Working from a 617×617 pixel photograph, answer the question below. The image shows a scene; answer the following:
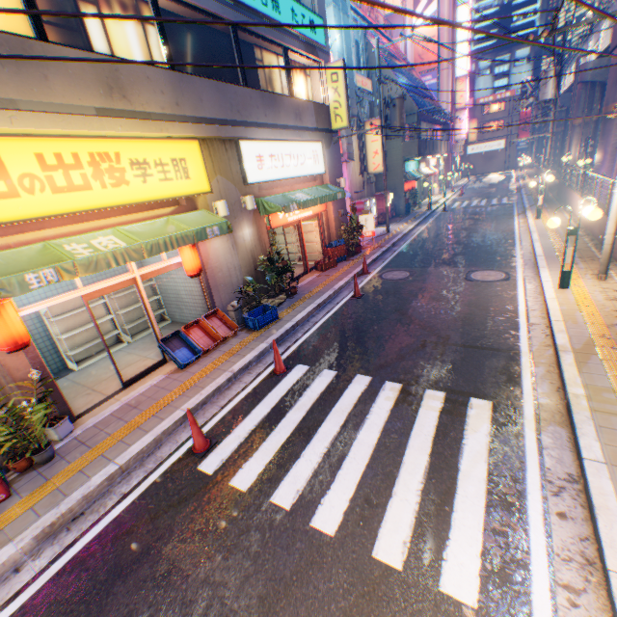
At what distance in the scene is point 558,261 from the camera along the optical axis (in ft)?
34.4

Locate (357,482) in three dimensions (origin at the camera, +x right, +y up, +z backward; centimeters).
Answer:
(69, -248, -440)

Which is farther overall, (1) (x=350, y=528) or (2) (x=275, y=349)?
(2) (x=275, y=349)

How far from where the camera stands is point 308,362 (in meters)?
7.51

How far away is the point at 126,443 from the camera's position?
18.3ft

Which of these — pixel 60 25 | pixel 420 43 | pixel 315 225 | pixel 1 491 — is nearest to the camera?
pixel 1 491

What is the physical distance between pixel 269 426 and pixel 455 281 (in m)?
8.50

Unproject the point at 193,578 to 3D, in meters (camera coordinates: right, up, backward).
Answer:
(-1.35, -3.16, -3.61)

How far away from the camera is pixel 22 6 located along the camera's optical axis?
5570 millimetres

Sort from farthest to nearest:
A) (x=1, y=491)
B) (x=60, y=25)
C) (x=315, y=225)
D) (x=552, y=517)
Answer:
1. (x=315, y=225)
2. (x=60, y=25)
3. (x=1, y=491)
4. (x=552, y=517)

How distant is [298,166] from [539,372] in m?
10.6

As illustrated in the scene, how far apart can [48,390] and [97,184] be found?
4231 millimetres

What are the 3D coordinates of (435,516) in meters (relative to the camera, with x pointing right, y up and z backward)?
(1.57, -2.57, -3.82)

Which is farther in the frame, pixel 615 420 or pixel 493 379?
pixel 493 379

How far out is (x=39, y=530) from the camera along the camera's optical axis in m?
4.25

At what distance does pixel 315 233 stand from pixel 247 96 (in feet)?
22.0

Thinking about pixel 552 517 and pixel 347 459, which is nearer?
pixel 552 517

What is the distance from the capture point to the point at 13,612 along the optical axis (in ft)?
11.7

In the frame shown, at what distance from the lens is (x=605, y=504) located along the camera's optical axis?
11.3ft

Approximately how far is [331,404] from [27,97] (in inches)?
299

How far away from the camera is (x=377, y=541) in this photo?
12.0 ft

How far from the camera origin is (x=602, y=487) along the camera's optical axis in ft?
11.9

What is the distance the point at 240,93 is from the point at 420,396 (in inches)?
386
